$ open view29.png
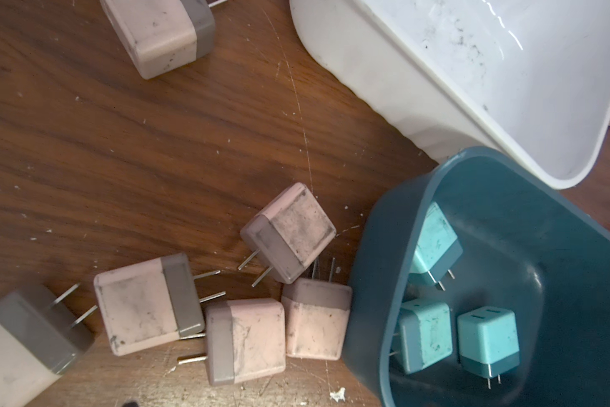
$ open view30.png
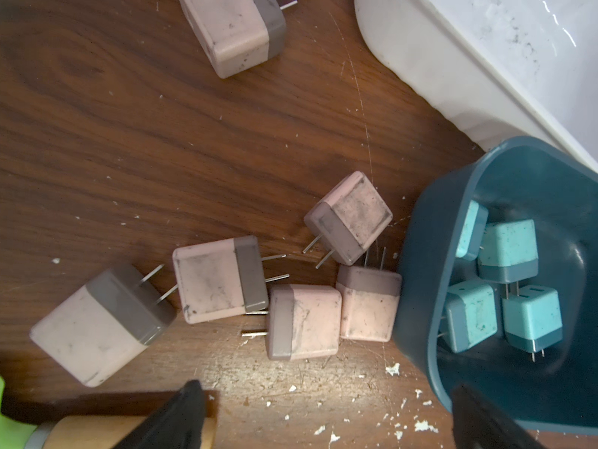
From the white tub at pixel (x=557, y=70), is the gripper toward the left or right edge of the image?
left
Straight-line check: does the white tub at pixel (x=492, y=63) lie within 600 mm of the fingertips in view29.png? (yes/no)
yes
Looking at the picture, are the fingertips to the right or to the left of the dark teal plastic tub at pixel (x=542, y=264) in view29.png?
left
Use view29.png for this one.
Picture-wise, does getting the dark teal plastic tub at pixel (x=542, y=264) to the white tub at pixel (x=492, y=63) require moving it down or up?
up
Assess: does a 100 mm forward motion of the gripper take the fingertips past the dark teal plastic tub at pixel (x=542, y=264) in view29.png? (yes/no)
no
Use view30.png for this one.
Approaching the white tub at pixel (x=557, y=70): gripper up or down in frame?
up
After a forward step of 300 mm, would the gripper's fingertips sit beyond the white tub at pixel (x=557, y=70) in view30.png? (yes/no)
yes
